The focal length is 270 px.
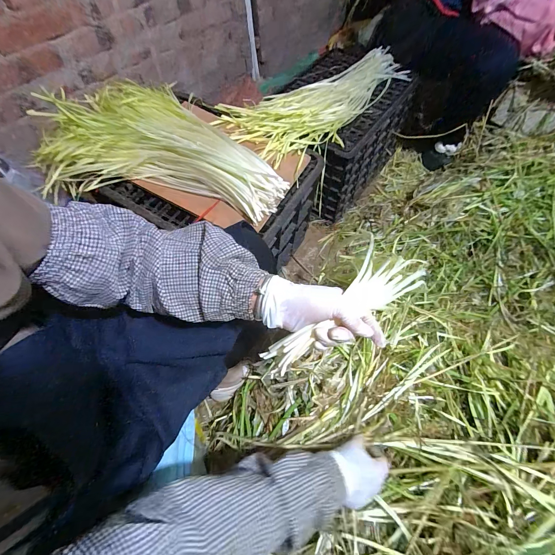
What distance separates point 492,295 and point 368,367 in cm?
50.2

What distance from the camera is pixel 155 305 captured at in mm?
341

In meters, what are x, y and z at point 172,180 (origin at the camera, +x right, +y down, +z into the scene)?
(-0.232, -0.216, 0.606)

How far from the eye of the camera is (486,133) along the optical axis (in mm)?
947

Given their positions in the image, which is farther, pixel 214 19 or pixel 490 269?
pixel 214 19

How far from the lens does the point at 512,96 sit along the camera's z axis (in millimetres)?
889

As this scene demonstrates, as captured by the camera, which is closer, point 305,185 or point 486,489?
point 486,489

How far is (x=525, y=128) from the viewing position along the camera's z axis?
89.5 centimetres

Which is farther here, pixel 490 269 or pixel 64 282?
pixel 490 269

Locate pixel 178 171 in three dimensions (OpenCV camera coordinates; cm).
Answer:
(-21.6, -23.2, 59.4)

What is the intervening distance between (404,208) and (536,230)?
1.109 feet

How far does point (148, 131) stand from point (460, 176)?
2.837 ft

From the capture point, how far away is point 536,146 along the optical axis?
0.834 metres

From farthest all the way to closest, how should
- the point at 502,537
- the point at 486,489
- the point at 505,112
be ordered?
1. the point at 505,112
2. the point at 486,489
3. the point at 502,537

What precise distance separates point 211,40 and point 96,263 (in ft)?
3.826

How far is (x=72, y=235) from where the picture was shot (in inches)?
10.58

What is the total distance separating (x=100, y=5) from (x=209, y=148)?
614mm

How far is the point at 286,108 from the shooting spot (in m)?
0.727

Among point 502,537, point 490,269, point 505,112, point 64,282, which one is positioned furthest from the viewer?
point 505,112

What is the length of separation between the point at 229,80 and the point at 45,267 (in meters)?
1.285

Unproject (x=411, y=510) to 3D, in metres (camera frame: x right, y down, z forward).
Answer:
(0.210, 0.365, 0.427)

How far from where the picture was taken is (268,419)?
54.4 cm

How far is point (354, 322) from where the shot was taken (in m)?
0.319
